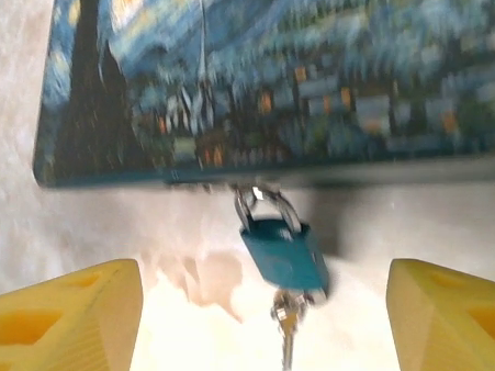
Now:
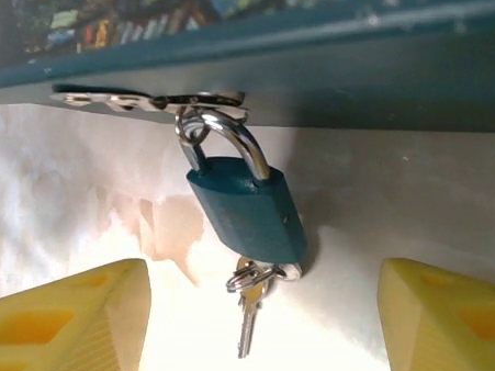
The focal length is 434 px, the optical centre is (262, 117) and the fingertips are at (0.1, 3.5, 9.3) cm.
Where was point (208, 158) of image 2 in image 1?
[255, 220]
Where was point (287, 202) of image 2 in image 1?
[314, 246]
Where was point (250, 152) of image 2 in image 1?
[287, 212]
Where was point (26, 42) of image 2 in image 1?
[153, 158]
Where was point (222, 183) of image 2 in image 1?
[265, 236]
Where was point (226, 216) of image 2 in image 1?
[268, 259]
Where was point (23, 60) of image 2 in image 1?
[148, 168]
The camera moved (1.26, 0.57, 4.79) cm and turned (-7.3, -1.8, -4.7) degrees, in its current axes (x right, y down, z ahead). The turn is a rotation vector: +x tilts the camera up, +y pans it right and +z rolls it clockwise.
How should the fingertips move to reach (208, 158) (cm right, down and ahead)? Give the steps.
In image 1: (255, 220)
Lens distortion: small
Corrected for the turn = (255, 220) rotated by (7.3, 1.8, 4.7) degrees = (263, 163)
Parallax in x = 263 − 208 = 55 px
Pixels from centre = 263 − 262 = 1 px
Depth = (focal length × move right − pixels from centre × move ahead) / parallax = (434 × 1.26 − 1 × 4.79) / 55 = (546.84 − 4.79) / 55 = 542.05 / 55 = 9.9 cm
Right of the camera = (x − centre x) × depth / focal length = (208 − 262) × 9.9 / 434 = -1.2 cm
Down from the camera = (y − centre y) × depth / focal length = (158 − 117) × 9.9 / 434 = 0.9 cm
From the fingertips = (right, down, depth) − fingertips = (-1.2, 0.9, 9.9) − (0.1, 3.5, 9.3) = (-1.3, -2.6, 0.6) cm
Would closing now pinch that exact spot? no
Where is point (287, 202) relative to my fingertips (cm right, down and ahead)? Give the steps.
In image 1: (314, 246)
Lens distortion: small
Corrected for the turn = (314, 246) rotated by (7.3, 1.8, 4.7) degrees = (318, 192)
Parallax in x = 318 − 287 = 31 px
Pixels from centre = 318 − 262 = 56 px
Depth = (focal length × move right − pixels from centre × move ahead) / parallax = (434 × 1.26 − 56 × 4.79) / 31 = (546.84 − 268.24) / 31 = 278.6 / 31 = 9.0 cm
Right of the camera = (x − centre x) × depth / focal length = (287 − 262) × 9.0 / 434 = 0.5 cm
Down from the camera = (y − centre y) × depth / focal length = (202 − 117) × 9.0 / 434 = 1.8 cm
From the fingertips = (right, down, depth) − fingertips = (0.5, 1.8, 9.0) − (0.1, 3.5, 9.3) = (0.4, -1.7, -0.3) cm
Would closing now pinch that exact spot? maybe
